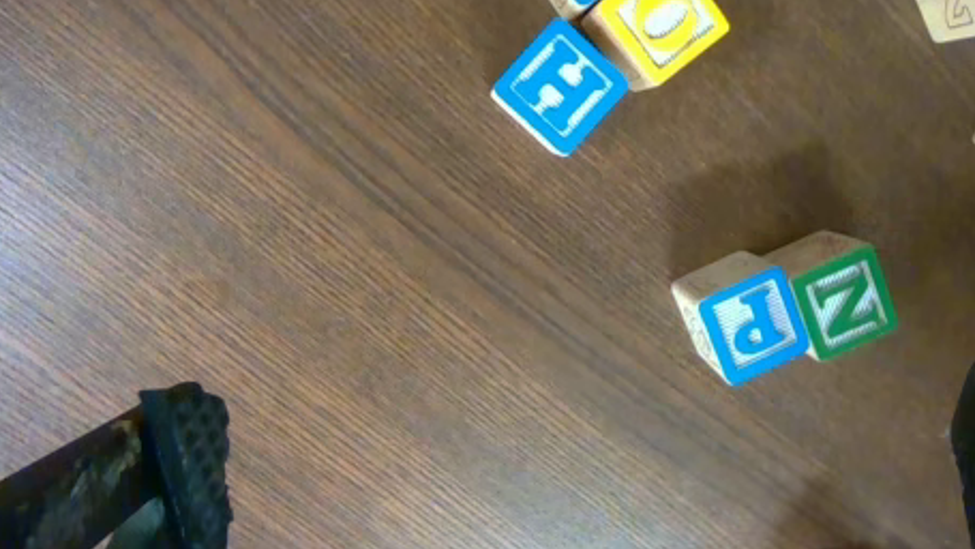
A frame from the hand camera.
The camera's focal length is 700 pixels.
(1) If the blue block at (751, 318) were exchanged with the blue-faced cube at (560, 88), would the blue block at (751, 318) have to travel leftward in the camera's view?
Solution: Yes
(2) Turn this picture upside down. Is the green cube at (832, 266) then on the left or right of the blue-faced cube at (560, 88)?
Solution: Left
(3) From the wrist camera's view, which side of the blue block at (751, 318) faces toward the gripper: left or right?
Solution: Left
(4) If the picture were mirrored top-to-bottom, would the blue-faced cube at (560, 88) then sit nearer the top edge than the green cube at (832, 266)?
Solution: No
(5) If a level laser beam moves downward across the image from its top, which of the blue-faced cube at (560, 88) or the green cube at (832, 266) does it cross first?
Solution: The blue-faced cube
